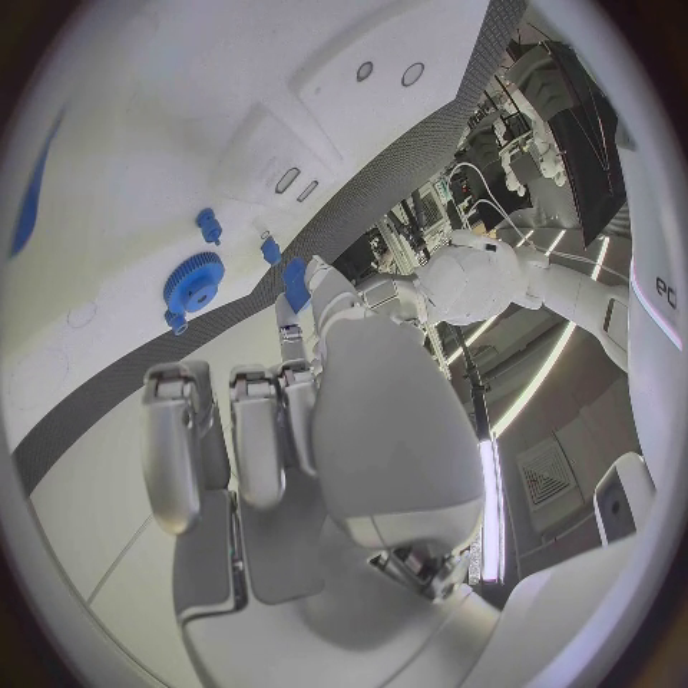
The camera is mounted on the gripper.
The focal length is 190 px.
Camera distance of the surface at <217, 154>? 0.074 metres
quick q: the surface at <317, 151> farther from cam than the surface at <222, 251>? no
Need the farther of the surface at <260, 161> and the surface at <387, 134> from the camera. the surface at <387, 134>
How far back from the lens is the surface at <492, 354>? 2.966 metres
